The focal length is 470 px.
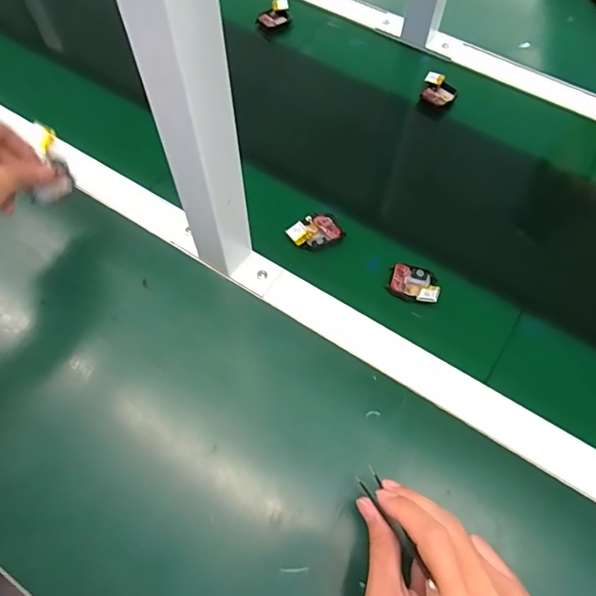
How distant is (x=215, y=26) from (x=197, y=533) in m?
0.358

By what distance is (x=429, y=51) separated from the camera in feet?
2.126

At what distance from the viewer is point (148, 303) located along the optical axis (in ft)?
1.494

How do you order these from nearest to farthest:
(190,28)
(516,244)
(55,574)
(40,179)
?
(190,28), (55,574), (40,179), (516,244)

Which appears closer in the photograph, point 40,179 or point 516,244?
point 40,179

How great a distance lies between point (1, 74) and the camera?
2.594 ft

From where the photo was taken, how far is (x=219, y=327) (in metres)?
0.432

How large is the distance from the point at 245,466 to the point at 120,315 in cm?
19.1

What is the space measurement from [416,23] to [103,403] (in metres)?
0.600

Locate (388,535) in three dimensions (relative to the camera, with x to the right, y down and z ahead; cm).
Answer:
(5.9, 15.5, 30.2)

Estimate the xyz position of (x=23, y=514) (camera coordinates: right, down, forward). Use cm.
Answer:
(-21.4, 16.9, 36.2)

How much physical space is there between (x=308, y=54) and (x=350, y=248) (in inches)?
14.42

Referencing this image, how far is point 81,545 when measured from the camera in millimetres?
358

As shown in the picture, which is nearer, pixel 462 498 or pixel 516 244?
pixel 462 498

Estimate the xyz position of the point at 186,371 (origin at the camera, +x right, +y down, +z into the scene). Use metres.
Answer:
(-0.099, 0.066, 0.415)

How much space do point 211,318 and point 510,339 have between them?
11.23 inches

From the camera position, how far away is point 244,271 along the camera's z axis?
47.0 centimetres

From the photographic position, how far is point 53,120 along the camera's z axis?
89.2 centimetres

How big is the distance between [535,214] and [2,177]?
3.455ft

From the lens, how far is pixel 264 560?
35.7 cm

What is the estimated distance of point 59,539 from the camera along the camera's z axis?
14.05 inches

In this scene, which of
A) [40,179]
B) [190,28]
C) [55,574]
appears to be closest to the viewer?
[190,28]
